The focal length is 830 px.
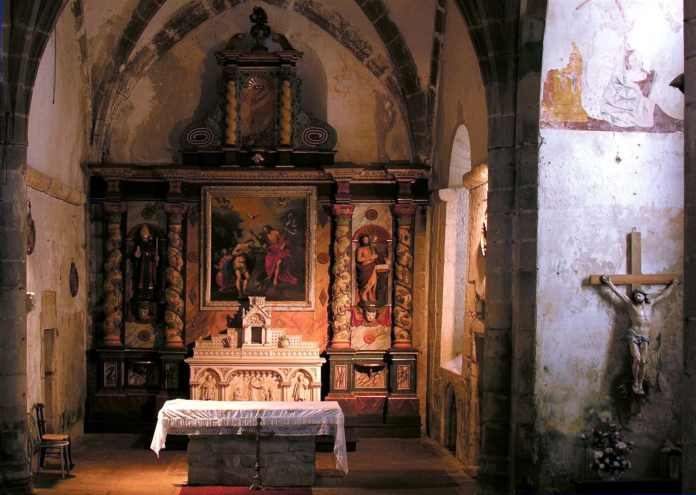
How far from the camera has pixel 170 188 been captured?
1326 cm

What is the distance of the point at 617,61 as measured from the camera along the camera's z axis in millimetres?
9148

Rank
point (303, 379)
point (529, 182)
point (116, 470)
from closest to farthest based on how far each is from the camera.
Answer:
point (529, 182)
point (116, 470)
point (303, 379)

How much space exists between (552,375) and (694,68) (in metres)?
4.43

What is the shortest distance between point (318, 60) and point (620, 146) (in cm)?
627

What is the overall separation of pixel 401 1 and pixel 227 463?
736 centimetres

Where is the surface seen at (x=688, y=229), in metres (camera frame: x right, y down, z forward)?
(2.20, -0.12, 5.38)

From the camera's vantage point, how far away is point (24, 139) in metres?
9.19

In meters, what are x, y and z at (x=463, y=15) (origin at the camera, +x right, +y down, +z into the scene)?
(1.32, -2.63, 9.47)

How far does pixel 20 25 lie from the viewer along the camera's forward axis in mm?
9047

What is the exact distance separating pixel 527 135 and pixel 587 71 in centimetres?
97

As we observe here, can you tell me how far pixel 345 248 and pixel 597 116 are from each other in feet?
17.4

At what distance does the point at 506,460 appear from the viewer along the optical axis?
355 inches

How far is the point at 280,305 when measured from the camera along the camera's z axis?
13.5 metres

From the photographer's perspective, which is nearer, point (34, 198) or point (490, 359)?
point (490, 359)

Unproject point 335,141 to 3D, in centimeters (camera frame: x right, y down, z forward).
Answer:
(-20, -174, 1373)

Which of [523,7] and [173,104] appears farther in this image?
[173,104]

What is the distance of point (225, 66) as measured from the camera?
13383mm

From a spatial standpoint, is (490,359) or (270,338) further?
(270,338)

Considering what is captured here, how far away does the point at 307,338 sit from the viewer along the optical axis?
13.6 metres

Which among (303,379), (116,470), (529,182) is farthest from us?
(303,379)

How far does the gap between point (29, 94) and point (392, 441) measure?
7331 millimetres

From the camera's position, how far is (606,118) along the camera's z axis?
29.8 ft
